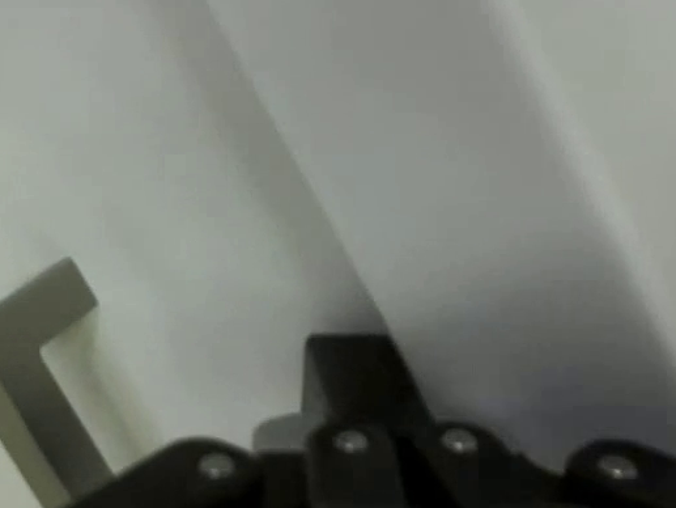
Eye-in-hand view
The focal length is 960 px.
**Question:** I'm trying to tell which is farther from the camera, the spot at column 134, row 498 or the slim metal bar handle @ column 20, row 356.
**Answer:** The slim metal bar handle @ column 20, row 356

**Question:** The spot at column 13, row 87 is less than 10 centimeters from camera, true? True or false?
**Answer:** False

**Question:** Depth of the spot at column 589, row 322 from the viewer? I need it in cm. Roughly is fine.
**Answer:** Around 14 centimeters

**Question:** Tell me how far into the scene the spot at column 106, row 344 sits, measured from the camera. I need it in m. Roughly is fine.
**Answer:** Around 0.21 meters

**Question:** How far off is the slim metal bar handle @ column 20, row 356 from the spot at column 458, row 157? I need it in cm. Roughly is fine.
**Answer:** Around 10 centimeters

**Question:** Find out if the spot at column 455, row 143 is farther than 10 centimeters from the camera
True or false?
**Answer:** True

